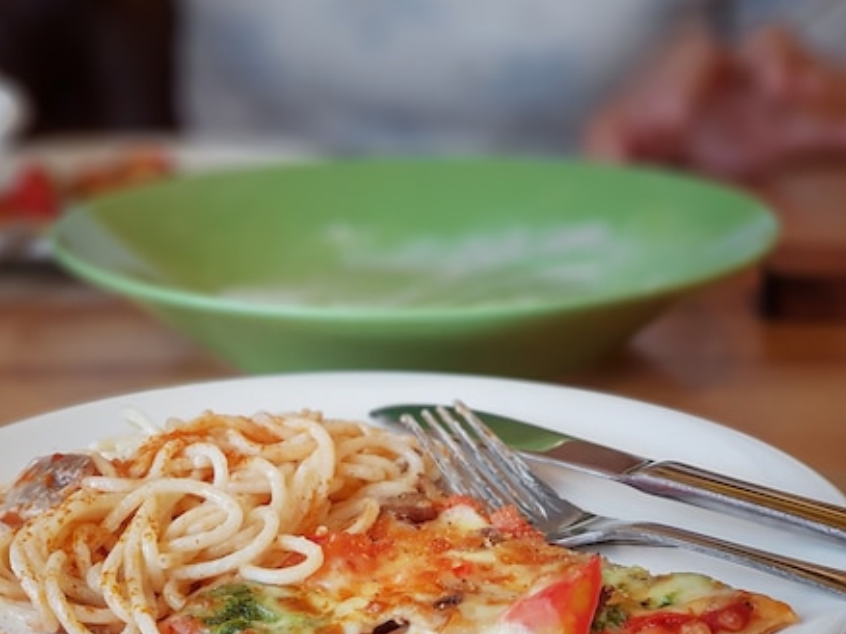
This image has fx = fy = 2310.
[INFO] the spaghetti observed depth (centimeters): 60.0
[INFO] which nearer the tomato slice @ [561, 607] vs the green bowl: tomato slice
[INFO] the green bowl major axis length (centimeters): 26.7
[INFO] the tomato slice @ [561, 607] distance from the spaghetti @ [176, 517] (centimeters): 12.6
